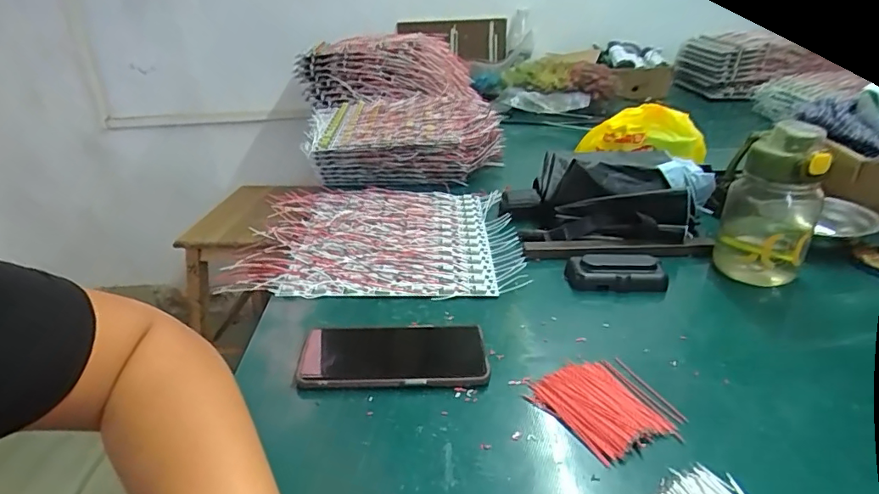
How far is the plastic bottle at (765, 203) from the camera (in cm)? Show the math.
Opposite edges: (802, 121), (747, 285)
Actual span parallel to the image plane ≈ 19.1 cm
Span in pixels = √((802 − 747)² + (285 − 121)²) = 173 px
Focal length ≈ 500 px
Depth = focal length × actual span / span in pixels = 500 × 19.1 / 173 = 55.2 cm
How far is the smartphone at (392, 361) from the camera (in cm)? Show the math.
Opposite edges: (298, 360), (487, 357)
Actual span parallel to the image plane ≈ 17.2 cm
Span in pixels = √((487 − 298)² + (360 − 357)²) = 189 px
Depth = focal length × actual span / span in pixels = 500 × 17.2 / 189 = 45.5 cm
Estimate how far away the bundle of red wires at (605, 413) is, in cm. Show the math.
Opposite edges: (528, 385), (684, 422)
Actual span parallel to the image plane ≈ 12.9 cm
Span in pixels = √((684 − 528)² + (422 − 385)²) = 160 px
Depth = focal length × actual span / span in pixels = 500 × 12.9 / 160 = 40.3 cm
